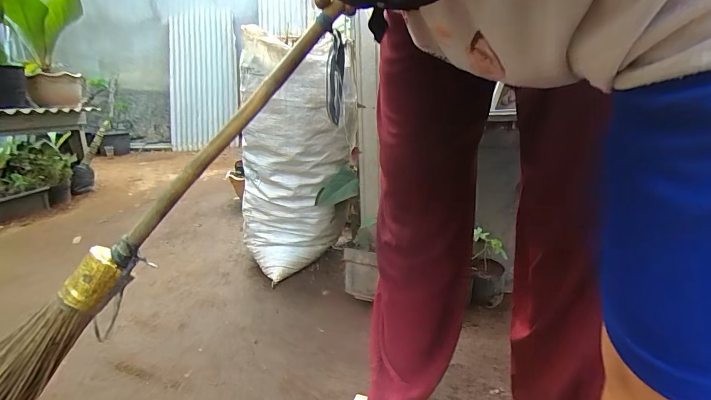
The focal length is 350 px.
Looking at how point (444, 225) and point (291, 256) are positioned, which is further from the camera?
point (291, 256)

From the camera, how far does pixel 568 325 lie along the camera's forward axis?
15.73 inches

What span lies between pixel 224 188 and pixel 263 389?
1356 mm

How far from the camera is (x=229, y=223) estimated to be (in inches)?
64.18

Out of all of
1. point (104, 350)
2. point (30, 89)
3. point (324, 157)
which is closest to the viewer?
point (104, 350)

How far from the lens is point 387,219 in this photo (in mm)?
537

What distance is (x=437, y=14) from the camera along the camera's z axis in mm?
256

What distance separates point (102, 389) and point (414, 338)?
668mm

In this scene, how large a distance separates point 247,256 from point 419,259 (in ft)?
3.041

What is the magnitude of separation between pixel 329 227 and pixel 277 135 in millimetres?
396

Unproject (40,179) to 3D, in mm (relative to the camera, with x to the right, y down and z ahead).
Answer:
(-1436, -92, 1600)

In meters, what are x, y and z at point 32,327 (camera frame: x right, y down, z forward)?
(-0.393, 0.155, 0.428)

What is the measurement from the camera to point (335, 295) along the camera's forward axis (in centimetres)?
105.0

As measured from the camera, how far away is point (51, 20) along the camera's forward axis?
55.41 inches

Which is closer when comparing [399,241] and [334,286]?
[399,241]

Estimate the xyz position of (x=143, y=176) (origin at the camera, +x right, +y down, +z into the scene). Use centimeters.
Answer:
(-149.9, -16.9, 249.0)

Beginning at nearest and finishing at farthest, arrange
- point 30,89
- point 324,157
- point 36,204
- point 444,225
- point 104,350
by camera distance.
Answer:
point 444,225 < point 104,350 < point 324,157 < point 30,89 < point 36,204

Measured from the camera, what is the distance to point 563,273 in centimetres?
41.2

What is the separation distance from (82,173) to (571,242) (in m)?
2.273

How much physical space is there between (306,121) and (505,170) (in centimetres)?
55.3

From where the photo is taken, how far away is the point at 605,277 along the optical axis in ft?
0.724

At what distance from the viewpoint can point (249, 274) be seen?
1175mm
